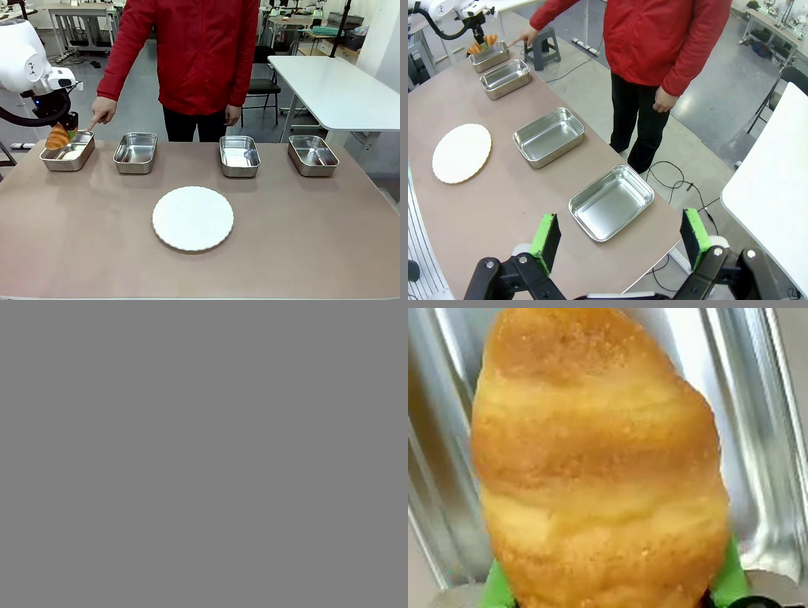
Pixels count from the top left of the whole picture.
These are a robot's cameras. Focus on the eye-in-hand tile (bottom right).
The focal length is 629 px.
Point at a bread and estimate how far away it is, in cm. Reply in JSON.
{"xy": [599, 470], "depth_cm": 10.6}
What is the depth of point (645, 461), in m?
0.106
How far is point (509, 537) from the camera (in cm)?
11.0
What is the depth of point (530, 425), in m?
0.107
